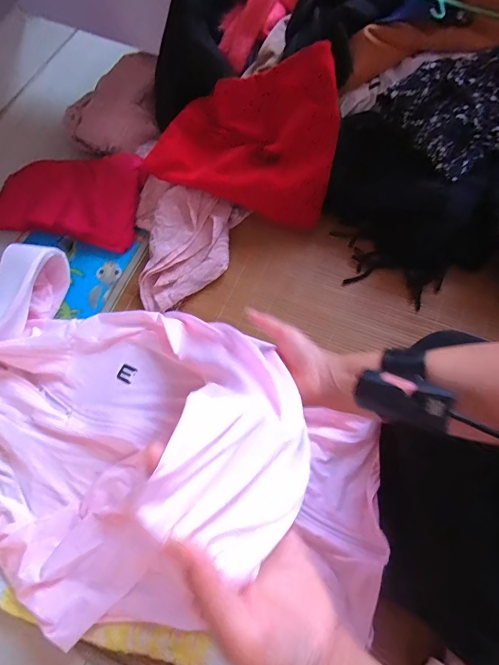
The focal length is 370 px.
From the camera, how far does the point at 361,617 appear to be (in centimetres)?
39.6

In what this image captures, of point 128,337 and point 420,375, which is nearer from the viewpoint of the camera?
point 420,375

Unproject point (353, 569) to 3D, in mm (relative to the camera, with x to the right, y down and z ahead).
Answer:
(123, 278, 434)

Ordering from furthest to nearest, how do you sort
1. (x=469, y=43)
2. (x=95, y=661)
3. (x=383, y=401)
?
1. (x=469, y=43)
2. (x=95, y=661)
3. (x=383, y=401)

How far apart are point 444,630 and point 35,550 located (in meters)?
0.479

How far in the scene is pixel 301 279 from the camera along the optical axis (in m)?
0.572

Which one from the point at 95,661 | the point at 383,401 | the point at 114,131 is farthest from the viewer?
the point at 114,131

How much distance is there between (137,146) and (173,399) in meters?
0.422

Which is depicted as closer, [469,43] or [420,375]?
[420,375]

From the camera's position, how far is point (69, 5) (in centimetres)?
63.4

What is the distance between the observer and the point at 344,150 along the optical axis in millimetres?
585

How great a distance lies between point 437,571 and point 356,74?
68.5cm

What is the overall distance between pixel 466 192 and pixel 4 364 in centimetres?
67.7

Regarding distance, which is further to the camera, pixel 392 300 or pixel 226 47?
pixel 226 47

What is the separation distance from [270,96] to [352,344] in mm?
380

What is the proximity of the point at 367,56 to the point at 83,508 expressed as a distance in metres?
0.739

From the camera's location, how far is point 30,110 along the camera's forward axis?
73.0 centimetres

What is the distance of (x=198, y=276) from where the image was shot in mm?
554

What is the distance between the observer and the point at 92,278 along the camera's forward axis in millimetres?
585

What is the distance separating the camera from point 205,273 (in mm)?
556

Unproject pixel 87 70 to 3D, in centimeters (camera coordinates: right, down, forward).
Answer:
(-30.5, -49.5, 69.5)

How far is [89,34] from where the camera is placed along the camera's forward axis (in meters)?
0.666

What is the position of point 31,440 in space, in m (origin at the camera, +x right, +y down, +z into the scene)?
(-0.287, 0.142, 0.487)
